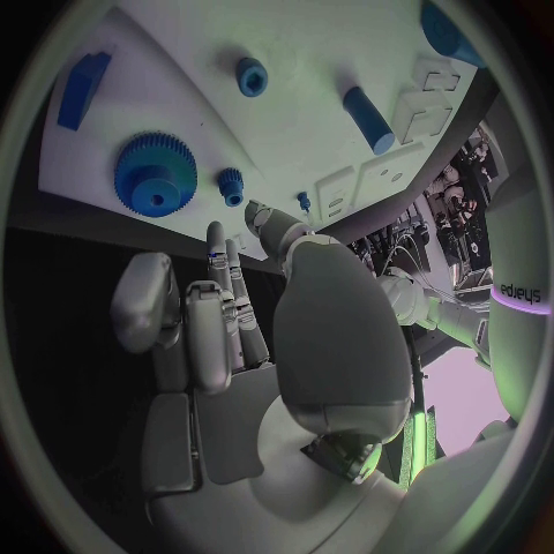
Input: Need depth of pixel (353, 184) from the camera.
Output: 19.1 cm.
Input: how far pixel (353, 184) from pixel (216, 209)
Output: 18.7 cm.
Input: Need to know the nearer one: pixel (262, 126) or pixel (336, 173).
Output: Pixel (262, 126).
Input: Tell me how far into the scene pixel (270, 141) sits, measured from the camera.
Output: 9.6 cm.
